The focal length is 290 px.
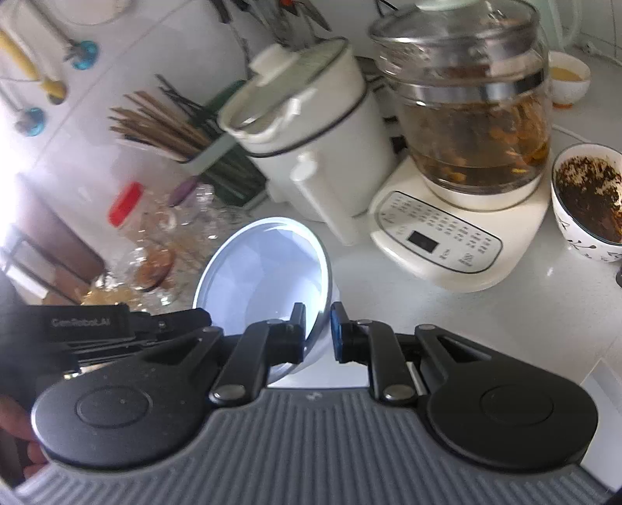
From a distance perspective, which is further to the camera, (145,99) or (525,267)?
(145,99)

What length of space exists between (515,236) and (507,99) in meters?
0.122

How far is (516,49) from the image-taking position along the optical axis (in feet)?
0.413

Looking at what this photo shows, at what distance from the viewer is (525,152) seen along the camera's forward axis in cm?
18.4

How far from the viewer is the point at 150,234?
0.339 metres

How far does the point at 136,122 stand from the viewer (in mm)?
342

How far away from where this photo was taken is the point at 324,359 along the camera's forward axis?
0.275m

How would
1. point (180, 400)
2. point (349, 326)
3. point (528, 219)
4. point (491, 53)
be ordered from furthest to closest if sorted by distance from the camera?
point (528, 219)
point (491, 53)
point (349, 326)
point (180, 400)

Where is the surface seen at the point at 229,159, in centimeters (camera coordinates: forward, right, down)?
(42.1, -13.3, -12.2)

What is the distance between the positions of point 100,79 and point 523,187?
0.612 meters

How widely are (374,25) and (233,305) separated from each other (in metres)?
0.258

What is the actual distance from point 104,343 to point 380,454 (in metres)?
0.149

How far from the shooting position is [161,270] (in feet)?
0.889

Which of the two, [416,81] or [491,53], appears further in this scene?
[416,81]

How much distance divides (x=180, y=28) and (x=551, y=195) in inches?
22.45

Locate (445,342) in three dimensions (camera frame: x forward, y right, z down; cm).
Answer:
(8.1, 4.2, 3.3)

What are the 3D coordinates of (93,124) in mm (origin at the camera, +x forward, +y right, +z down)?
(369, -393, -202)

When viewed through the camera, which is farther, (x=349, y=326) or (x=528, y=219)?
(x=528, y=219)

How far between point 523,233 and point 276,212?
0.345 metres

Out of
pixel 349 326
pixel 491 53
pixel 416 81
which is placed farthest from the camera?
pixel 416 81

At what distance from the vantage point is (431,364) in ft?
0.231

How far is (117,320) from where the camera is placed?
127mm

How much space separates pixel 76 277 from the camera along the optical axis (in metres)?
0.422
